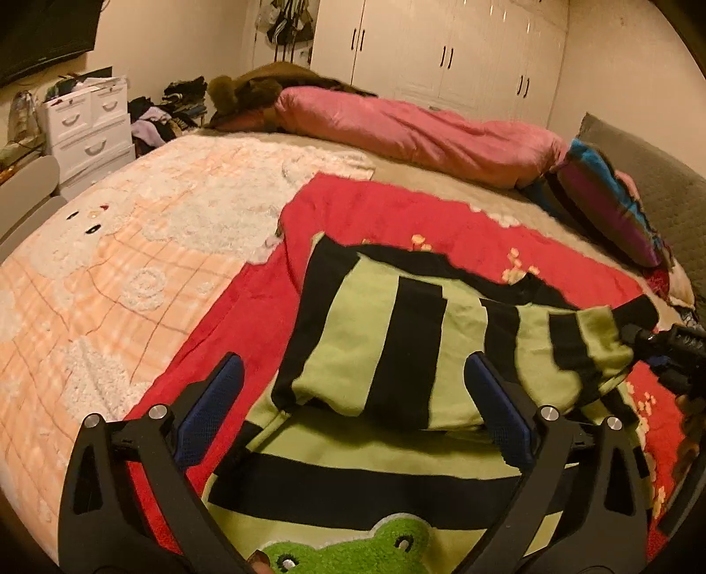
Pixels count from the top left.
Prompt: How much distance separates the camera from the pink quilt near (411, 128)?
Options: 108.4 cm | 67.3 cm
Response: 67.3 cm

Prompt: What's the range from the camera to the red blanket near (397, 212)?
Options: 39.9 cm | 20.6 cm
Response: 39.9 cm

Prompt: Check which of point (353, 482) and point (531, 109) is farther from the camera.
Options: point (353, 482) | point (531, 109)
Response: point (531, 109)

